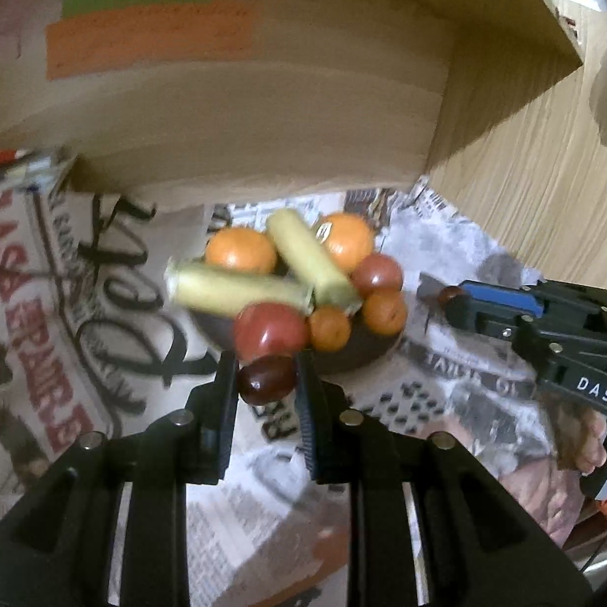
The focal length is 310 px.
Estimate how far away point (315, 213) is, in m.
0.402
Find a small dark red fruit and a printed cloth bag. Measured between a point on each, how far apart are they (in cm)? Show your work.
Small dark red fruit: pixel (267, 382), depth ≈ 11.1 cm
Printed cloth bag: pixel (45, 300), depth ≈ 19.7 cm
Gap across the image ≈ 18.0 cm
Depth gap = 19.7 - 11.1 = 8.6 cm
Distance = sqrt(gap across the image^2 + depth gap^2) = sqrt(18.0^2 + 8.6^2) = 19.9 cm
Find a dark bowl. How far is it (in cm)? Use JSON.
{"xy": [347, 360], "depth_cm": 21.3}
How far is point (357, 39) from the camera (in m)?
0.265
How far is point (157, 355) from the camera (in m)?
0.218
